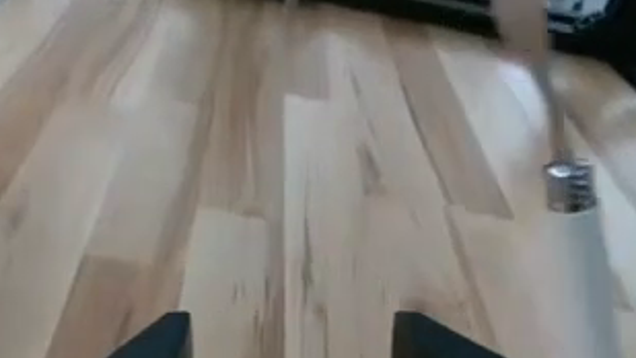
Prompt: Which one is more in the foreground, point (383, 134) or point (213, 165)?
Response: point (213, 165)

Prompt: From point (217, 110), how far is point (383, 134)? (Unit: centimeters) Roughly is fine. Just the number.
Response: 11

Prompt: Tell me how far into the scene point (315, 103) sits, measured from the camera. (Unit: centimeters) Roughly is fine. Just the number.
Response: 45

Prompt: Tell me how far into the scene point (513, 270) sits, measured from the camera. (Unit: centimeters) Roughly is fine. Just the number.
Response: 35

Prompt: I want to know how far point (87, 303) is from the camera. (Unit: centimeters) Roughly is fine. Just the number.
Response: 25

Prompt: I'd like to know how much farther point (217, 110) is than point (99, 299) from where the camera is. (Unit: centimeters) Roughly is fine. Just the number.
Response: 15

